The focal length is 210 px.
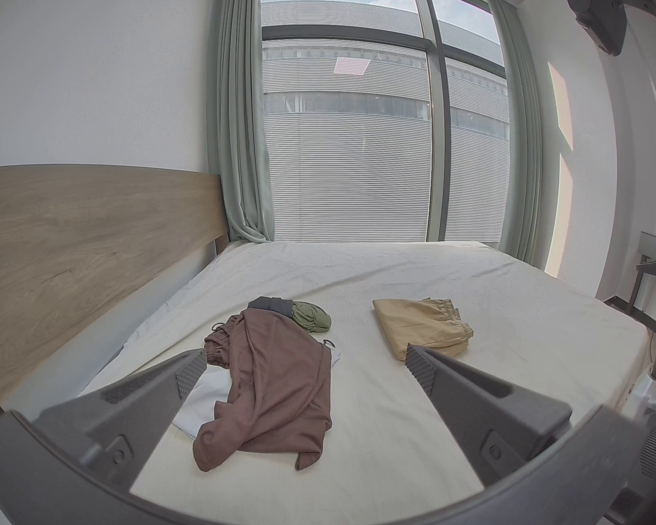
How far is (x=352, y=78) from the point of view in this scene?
1270mm

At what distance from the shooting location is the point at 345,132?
1401 millimetres

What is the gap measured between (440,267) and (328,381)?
2.969 ft

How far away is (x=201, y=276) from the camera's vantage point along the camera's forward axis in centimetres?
84.9

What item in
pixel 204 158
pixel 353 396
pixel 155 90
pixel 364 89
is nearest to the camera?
pixel 353 396

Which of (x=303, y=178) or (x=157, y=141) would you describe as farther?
(x=303, y=178)

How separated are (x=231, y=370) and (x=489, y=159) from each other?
2.186 metres

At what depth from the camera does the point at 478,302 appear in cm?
73.1

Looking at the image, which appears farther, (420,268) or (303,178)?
(303,178)

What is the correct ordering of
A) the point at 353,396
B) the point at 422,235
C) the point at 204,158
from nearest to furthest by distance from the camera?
the point at 353,396 → the point at 204,158 → the point at 422,235

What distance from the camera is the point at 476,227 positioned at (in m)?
1.641

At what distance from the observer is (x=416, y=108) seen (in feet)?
4.578

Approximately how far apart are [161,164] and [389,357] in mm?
1051

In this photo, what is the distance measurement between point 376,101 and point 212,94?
3.865ft

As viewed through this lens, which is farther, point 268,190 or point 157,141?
point 268,190

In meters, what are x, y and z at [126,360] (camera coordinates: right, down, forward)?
(-0.477, 0.254, 0.361)

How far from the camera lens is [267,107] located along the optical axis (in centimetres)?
126.5

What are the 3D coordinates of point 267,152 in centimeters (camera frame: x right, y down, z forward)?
(-39.0, -72.1, 125.3)

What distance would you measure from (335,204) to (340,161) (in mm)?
317

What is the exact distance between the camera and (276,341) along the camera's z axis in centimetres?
47.3

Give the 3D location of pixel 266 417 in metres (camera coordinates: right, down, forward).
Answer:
(-0.097, 0.268, 0.312)

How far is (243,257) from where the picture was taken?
1.115m

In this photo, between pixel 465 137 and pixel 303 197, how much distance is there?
1393mm
